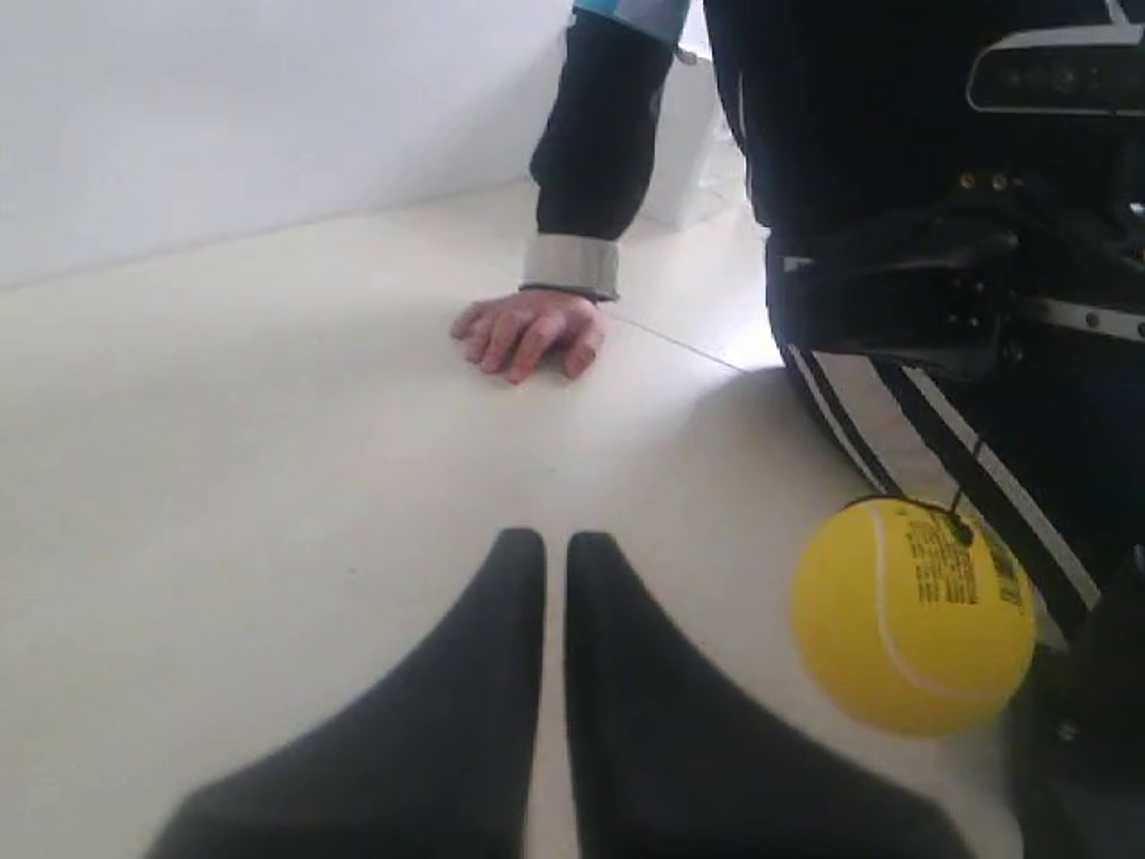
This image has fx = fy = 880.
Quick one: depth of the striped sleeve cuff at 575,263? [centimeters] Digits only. 79.5
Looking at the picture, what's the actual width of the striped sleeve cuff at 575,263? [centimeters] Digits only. 4.8
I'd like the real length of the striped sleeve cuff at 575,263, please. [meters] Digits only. 0.085
